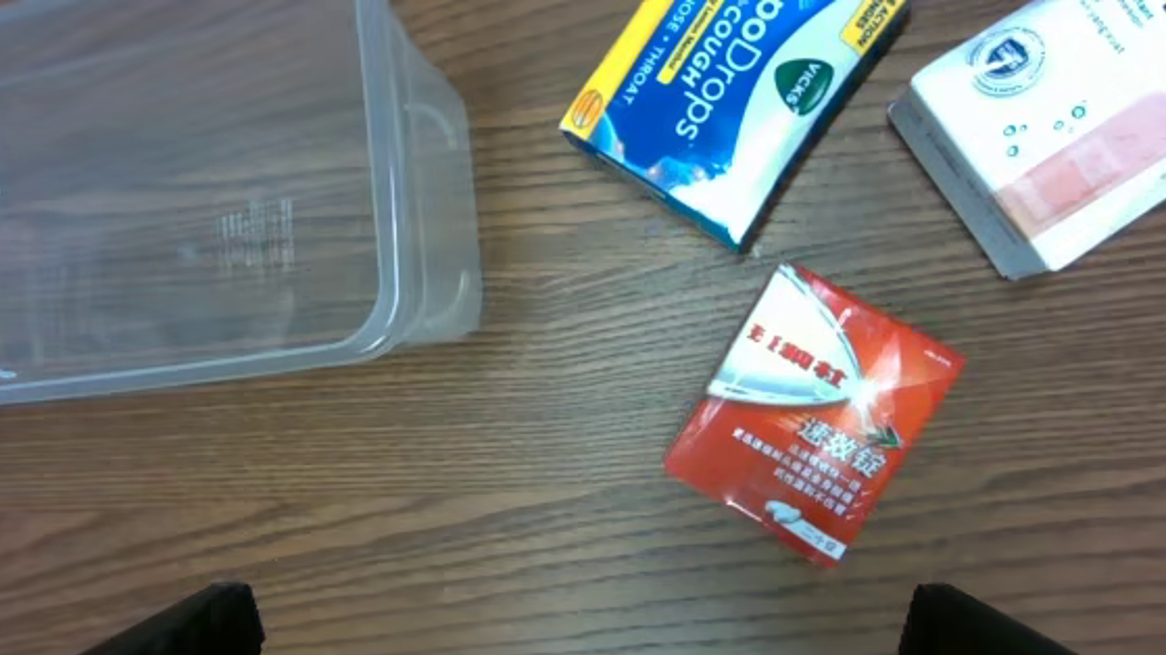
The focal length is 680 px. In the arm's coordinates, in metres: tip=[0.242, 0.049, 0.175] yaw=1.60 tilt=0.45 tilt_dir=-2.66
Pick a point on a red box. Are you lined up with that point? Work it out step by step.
Red box: pixel (831, 384)
Where the gripper would land: (662, 458)
Gap right in the image: about 0.058 m
Gap up in the image: about 0.028 m
Image right, in the arm's axes = (cos(yaw), sin(yaw)) = (cos(1.60), sin(1.60)) = (-0.029, 1.000)
Image up, in the arm's axes = (-sin(yaw), cos(yaw)) = (-1.000, -0.029)
Move = gap right * image right + gap up * image up = 0.058 * (-0.029, 1.000) + 0.028 * (-1.000, -0.029) = (-0.030, 0.057) m
Target = tip + move = (0.242, 0.049) + (-0.030, 0.057) = (0.212, 0.106) m
Length of the move = sqrt((-0.030)^2 + 0.057^2) = 0.064 m
Lined up (within 0.02 m)? 0.064 >= 0.02, so no
